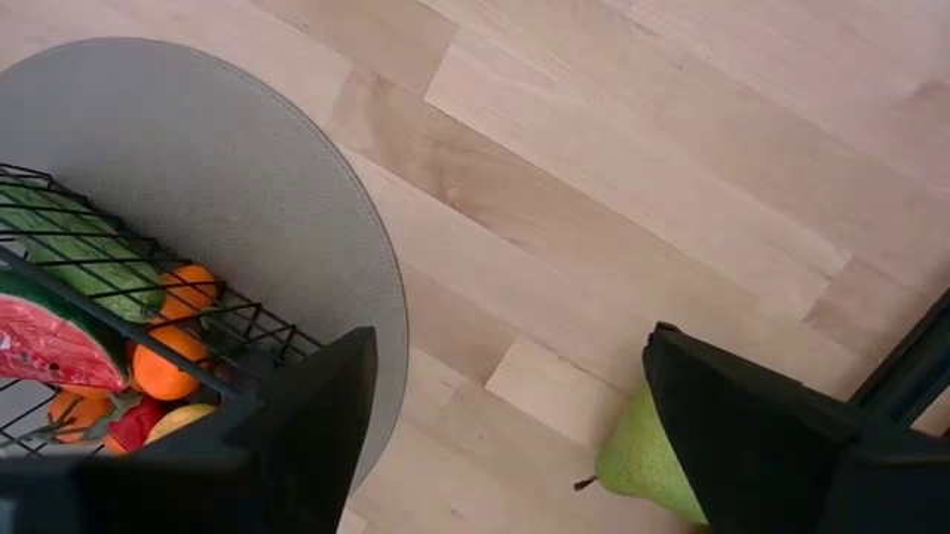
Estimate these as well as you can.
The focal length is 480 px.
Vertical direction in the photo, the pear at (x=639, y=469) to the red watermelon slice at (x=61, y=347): up.
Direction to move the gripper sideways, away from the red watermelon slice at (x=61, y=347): right.
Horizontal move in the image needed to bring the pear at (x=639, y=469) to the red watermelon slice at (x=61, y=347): left.
